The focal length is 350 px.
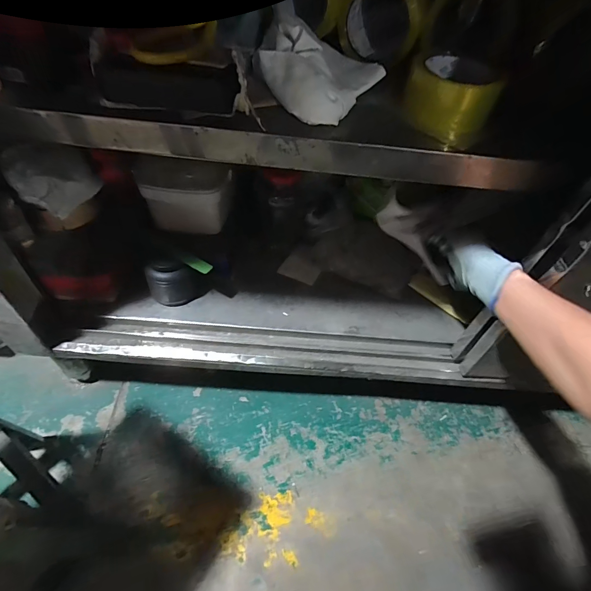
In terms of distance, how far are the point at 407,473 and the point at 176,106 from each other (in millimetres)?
633

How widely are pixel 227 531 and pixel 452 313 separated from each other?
0.493m

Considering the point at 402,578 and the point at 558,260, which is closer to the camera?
the point at 558,260

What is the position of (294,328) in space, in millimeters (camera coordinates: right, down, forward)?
(-1, 53, 571)

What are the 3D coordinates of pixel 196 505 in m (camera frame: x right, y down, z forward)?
(-0.153, 0.325, 0.550)

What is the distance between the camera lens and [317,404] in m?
0.665

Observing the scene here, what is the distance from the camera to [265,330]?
0.568m

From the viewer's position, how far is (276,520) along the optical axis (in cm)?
54.4

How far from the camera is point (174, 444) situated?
60.1 centimetres

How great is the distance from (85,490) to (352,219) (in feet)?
2.016

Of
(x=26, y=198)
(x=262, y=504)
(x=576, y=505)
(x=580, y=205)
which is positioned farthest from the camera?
(x=576, y=505)

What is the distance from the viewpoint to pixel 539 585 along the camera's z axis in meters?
0.533

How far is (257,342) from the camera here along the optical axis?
55.5 centimetres

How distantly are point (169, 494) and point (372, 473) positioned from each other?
13.00 inches

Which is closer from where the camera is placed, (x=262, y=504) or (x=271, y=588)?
(x=271, y=588)

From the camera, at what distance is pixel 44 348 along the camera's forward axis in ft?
1.705

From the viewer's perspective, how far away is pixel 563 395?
338mm

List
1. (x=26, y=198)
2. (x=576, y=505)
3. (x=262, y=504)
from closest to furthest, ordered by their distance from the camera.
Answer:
(x=26, y=198)
(x=262, y=504)
(x=576, y=505)

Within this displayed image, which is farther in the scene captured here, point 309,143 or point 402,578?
point 402,578

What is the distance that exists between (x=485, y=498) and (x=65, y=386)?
752mm

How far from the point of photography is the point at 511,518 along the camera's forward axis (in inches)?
22.30

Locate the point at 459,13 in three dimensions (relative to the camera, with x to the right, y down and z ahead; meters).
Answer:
(0.198, -0.339, 0.427)

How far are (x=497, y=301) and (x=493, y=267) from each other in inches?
1.52
